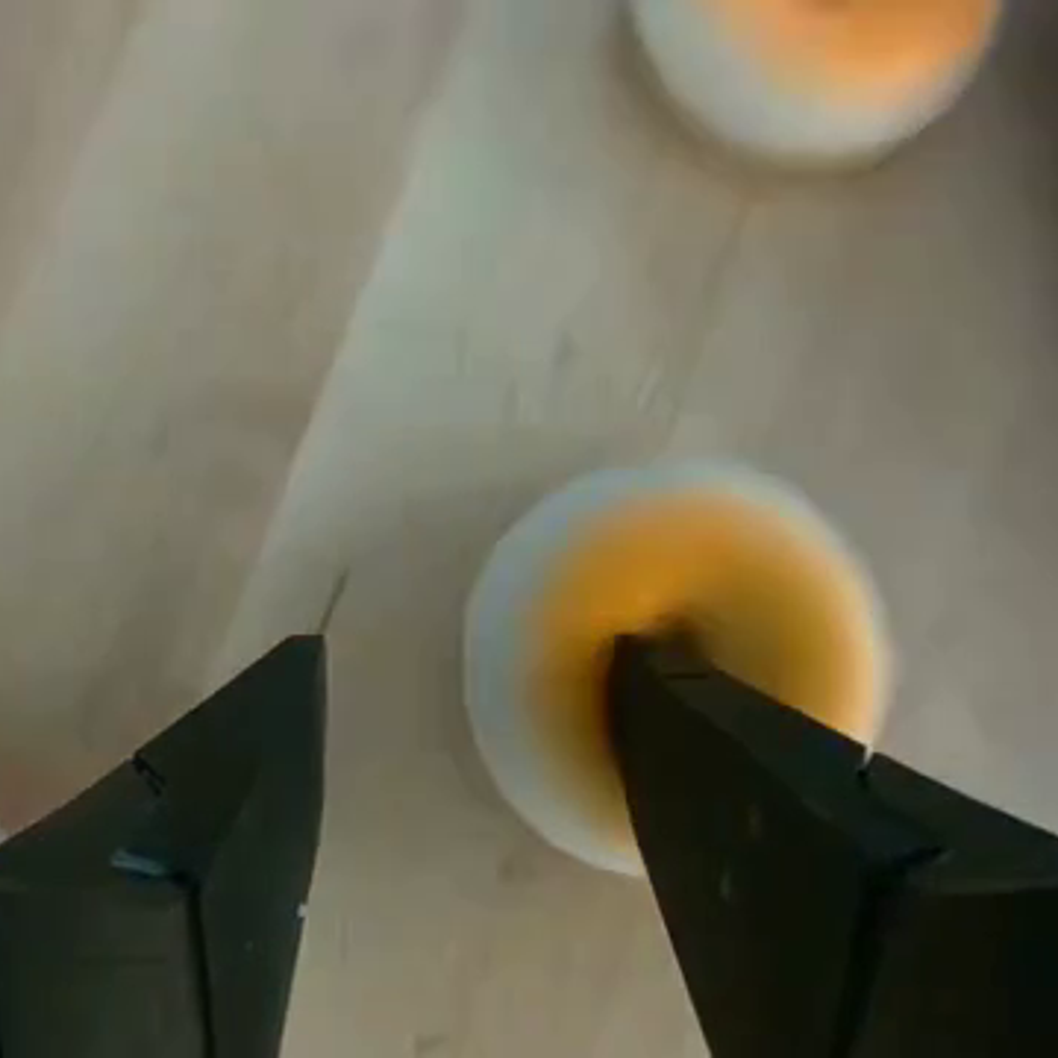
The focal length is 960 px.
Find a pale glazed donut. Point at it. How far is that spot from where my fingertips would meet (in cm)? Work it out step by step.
Where the fingertips would meet: at (491, 686), depth: about 10.9 cm
Pale glazed donut: at (809, 77), depth: about 12.0 cm
Ahead = object depth - fingertip depth = 12.0 - 10.9 = 1.1 cm
Right of the fingertips: about 4.2 cm
Down from the fingertips: about -7.5 cm
Straight-line distance = sqrt(ahead^2 + right^2 + down^2) = sqrt(1.1^2 + 4.2^2 + (-7.5)^2) = 8.7 cm
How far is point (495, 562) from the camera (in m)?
0.115
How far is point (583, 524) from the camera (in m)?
0.109
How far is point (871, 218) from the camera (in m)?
0.132
